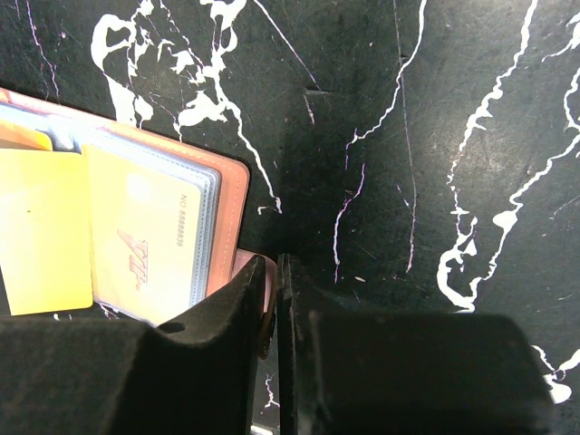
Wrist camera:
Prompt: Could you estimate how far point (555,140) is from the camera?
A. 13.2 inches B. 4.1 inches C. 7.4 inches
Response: B. 4.1 inches

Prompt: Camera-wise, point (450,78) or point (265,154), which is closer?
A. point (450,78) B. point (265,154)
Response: A. point (450,78)

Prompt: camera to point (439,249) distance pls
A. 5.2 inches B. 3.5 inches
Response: A. 5.2 inches

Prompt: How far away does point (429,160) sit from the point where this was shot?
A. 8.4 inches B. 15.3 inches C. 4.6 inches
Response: C. 4.6 inches

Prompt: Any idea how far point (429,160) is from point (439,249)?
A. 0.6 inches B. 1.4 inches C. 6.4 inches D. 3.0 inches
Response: B. 1.4 inches

